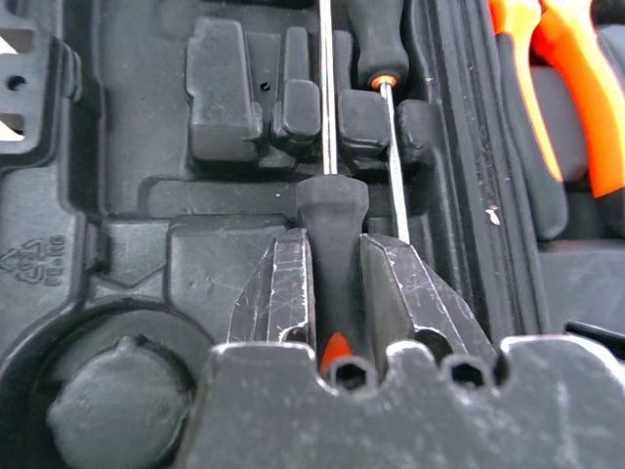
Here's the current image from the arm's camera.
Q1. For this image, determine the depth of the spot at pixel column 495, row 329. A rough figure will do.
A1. I'd say 11cm.

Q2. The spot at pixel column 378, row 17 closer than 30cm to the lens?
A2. Yep.

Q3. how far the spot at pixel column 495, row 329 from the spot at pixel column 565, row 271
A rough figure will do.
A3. Straight line: 4cm.

